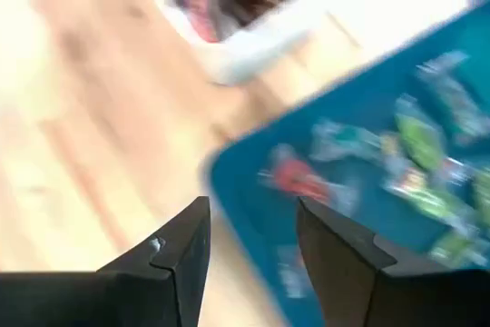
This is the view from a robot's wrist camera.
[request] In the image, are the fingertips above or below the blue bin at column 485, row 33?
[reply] below
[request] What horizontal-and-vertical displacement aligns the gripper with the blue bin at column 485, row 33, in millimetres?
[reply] right: 185, up: 69
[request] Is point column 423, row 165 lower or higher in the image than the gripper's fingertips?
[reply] higher
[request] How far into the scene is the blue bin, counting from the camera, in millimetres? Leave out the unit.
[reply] 227
